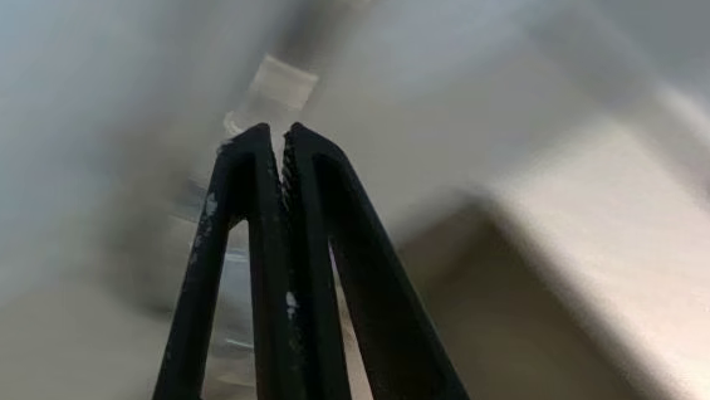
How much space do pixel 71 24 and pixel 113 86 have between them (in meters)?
0.06

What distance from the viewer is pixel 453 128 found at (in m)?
0.68

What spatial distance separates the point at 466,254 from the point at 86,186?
33.8 centimetres

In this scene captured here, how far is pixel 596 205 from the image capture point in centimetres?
69.4

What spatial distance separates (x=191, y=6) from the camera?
0.37m

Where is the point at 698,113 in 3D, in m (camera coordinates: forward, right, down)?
(0.682, 0.256, -0.066)

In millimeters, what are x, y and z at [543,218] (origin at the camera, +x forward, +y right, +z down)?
(663, 139, 14)

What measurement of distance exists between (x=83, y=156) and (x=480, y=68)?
0.42 m

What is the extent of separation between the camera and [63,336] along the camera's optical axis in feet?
1.48

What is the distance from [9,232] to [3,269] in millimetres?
33

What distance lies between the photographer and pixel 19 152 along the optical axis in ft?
1.18

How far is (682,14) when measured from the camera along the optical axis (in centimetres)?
65.8

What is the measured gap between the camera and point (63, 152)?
1.263ft

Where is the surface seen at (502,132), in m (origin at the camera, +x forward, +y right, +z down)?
(0.701, 0.115, -0.055)

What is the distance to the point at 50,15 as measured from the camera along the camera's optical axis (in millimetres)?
304

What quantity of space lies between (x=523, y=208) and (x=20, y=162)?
0.41 m

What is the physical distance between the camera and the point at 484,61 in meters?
0.74
